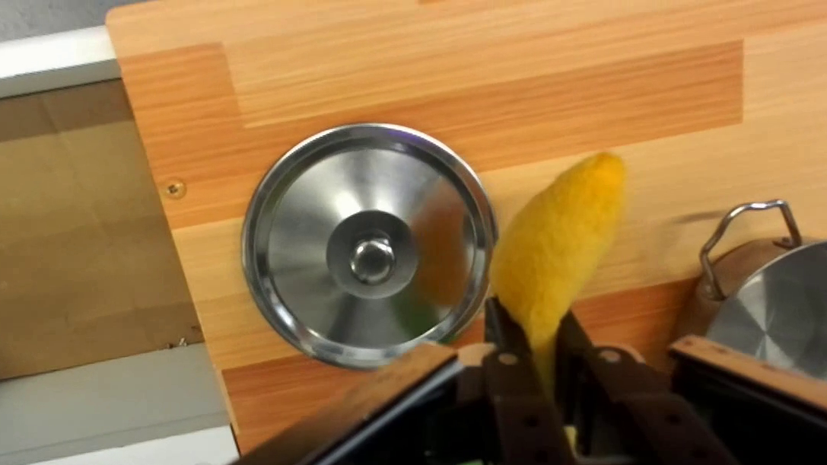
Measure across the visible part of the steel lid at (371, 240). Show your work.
Real span: about 10.0 cm
Edge pixels: (250, 289), (485, 195)
Span in the image = sqrt((485 - 250)^2 + (289 - 195)^2) = 253 px
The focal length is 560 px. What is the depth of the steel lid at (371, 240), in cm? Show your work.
Distance = focal length * real span / span in the image = 560 * 10.0 / 253 = 22.1 cm
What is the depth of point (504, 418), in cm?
10.1
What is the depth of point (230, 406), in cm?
24.1
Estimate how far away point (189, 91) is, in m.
0.204
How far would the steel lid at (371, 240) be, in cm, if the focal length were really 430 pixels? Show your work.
Distance = focal length * real span / span in the image = 430 * 10.0 / 253 = 17.0 cm
